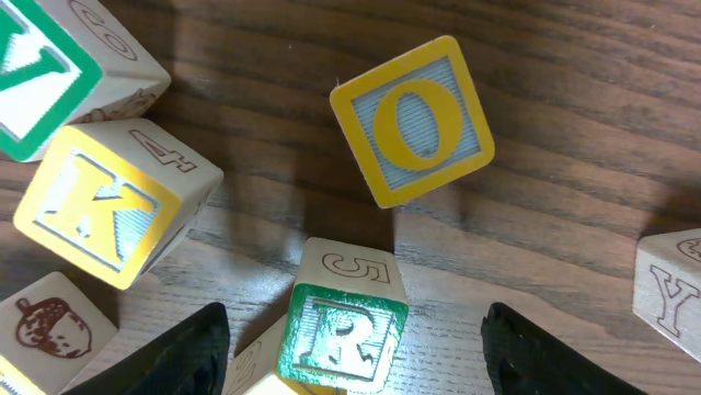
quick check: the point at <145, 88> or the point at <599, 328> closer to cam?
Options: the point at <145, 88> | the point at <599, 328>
the point at <145, 88>
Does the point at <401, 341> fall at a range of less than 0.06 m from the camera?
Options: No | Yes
No
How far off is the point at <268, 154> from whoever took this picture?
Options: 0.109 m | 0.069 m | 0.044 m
0.109 m
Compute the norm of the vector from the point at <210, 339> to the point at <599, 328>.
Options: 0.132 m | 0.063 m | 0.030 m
0.132 m
